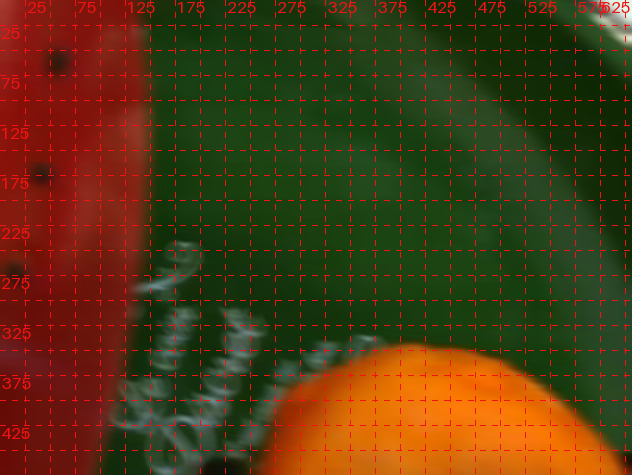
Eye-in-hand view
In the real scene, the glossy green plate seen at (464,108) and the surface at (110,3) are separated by 8 cm, point to point.
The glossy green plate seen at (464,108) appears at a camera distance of 28 cm.
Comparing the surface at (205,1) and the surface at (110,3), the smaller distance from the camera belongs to the surface at (110,3).
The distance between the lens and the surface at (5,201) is 21 cm.
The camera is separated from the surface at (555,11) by 27 cm.
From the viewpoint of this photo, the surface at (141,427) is 26 cm away.
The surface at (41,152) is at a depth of 22 cm.
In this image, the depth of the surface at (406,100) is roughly 28 cm.
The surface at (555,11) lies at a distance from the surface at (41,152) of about 11 cm.
